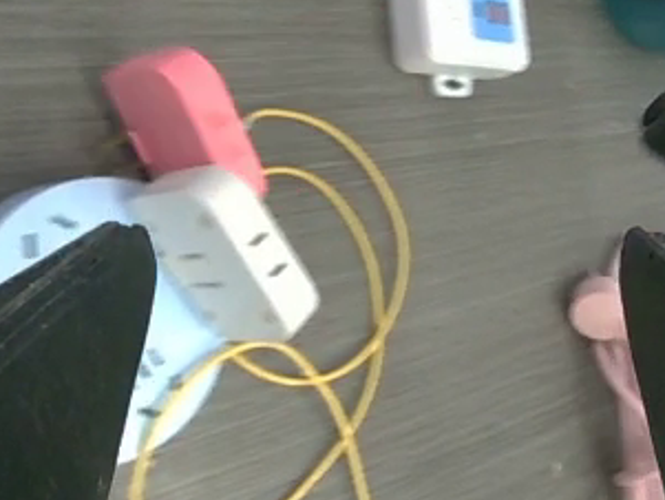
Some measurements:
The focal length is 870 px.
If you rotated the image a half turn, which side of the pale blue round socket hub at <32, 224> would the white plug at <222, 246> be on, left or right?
left
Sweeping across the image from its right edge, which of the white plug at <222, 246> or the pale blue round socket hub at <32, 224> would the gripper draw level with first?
the white plug
